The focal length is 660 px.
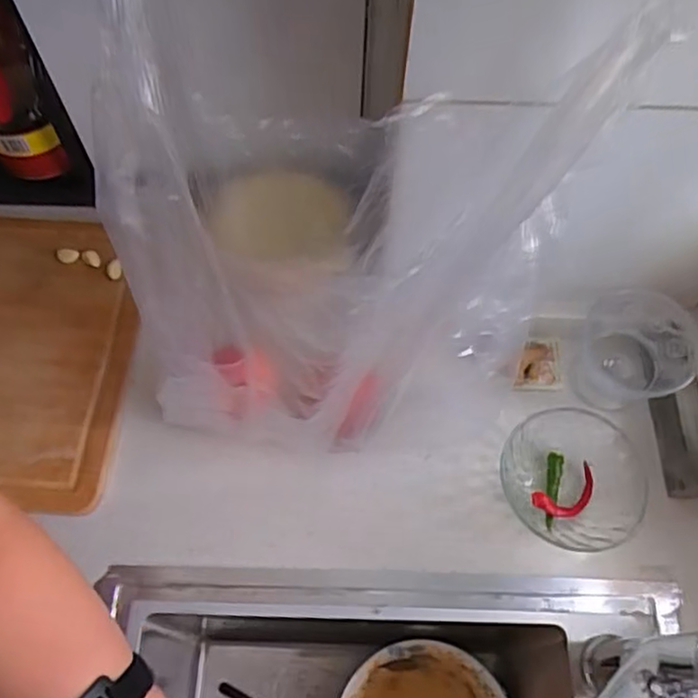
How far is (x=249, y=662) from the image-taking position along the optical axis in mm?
719

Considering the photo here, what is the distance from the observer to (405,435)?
0.612 m

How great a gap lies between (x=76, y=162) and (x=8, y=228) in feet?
0.326

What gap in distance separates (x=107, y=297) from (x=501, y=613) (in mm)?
466

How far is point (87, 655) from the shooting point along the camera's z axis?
39.0 cm

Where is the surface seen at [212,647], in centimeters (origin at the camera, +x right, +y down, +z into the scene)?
(-14.8, 32.2, 72.1)

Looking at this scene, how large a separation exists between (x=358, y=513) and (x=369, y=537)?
0.022 m

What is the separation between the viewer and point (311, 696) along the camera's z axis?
717 millimetres

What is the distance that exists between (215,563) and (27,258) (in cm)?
35.4

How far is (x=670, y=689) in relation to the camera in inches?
16.58

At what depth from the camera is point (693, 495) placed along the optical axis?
23.32 inches

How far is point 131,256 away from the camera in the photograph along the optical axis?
1.166 feet

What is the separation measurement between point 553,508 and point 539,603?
0.263ft

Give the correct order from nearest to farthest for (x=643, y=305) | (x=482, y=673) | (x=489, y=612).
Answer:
(x=489, y=612) → (x=643, y=305) → (x=482, y=673)

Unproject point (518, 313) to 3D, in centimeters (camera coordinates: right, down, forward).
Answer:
(12.1, -2.5, 47.6)

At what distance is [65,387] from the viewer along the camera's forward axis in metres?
0.596

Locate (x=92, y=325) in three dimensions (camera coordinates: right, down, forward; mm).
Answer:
(-249, -23, 639)

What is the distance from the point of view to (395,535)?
0.579 metres

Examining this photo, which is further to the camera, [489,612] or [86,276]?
[86,276]

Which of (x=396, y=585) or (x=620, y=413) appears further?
(x=620, y=413)

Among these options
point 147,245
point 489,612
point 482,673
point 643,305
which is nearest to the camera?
point 147,245

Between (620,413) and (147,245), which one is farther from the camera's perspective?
(620,413)
